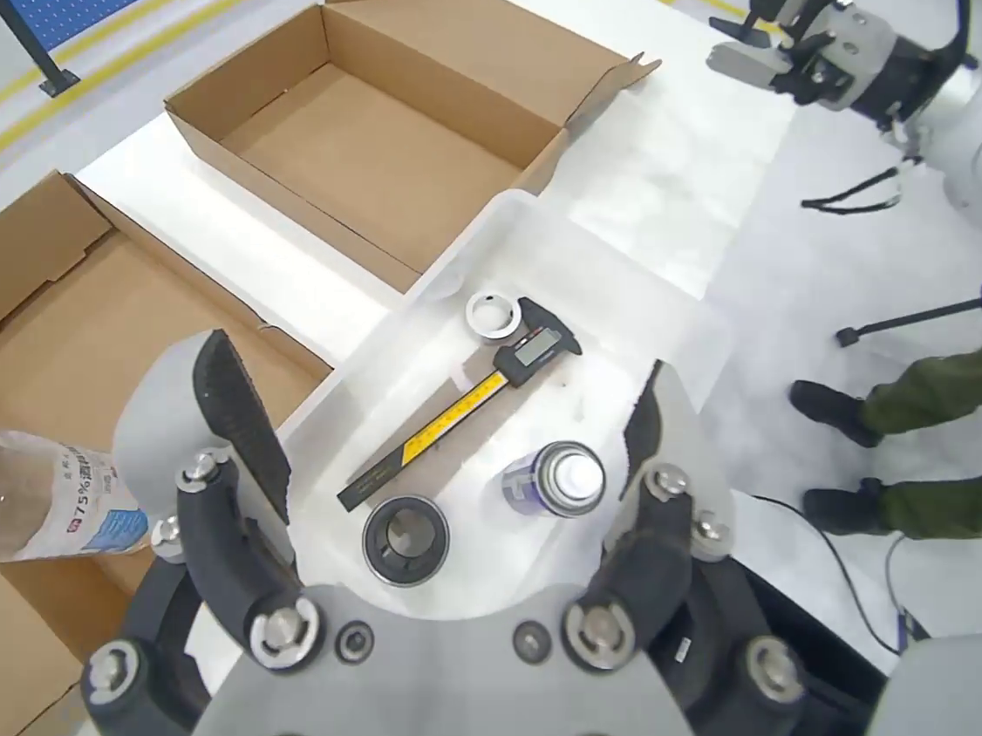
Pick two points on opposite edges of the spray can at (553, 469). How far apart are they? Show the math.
Physical size ≈ 4.0 cm
Edge pixels: (553, 442), (553, 514)
Size in pixels = 514 − 442 = 72 px
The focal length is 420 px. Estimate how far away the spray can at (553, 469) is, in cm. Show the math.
Distance from the camera = focal length × physical size ÷ size in pixels = 420 × 4.0 ÷ 72 = 23.3 cm
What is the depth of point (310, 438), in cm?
25.8
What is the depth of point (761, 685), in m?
0.060
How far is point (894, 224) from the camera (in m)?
1.482
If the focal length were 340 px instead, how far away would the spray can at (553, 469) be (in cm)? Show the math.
Distance from the camera = focal length × physical size ÷ size in pixels = 340 × 4.0 ÷ 72 = 18.9 cm
